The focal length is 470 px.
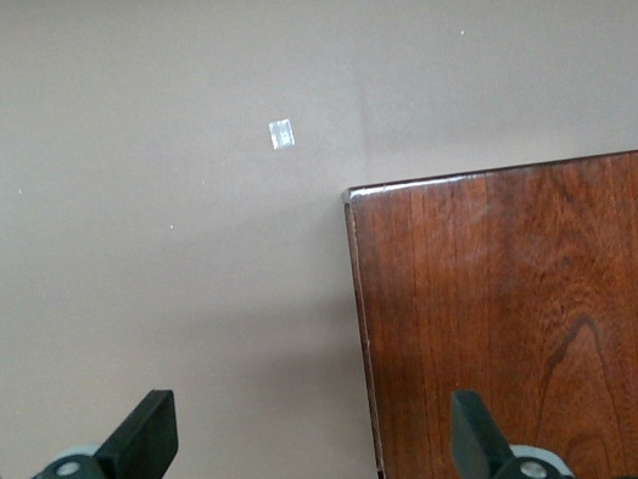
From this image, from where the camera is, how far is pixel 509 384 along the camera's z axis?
0.34m

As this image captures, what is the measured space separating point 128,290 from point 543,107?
0.52m

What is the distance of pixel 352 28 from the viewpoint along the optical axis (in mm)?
531

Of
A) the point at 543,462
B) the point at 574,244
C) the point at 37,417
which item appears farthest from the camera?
the point at 37,417

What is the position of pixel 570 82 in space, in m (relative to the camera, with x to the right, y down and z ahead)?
(0.280, -0.175, 0.530)

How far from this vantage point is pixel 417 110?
21.13 inches

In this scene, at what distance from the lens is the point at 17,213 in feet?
1.81

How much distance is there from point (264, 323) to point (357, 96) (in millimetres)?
282

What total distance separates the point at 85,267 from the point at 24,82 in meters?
0.22

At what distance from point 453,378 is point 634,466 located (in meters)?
0.15

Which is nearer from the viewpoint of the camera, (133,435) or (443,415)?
(133,435)

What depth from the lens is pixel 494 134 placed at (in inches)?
21.13

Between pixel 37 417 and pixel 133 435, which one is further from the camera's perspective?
pixel 37 417

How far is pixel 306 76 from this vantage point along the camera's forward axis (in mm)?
535

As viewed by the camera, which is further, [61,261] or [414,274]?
[61,261]

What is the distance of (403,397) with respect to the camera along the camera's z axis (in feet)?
1.13

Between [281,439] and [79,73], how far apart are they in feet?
1.61

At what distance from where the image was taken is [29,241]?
21.77 inches

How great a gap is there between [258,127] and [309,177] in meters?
0.08

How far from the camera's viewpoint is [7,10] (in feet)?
1.75

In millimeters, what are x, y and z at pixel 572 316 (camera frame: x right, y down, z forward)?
(183, 56, 339)

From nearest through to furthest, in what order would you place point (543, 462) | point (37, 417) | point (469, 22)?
point (543, 462), point (469, 22), point (37, 417)

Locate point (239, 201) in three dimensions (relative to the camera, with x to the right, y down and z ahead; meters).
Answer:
(-0.092, -0.043, 0.546)
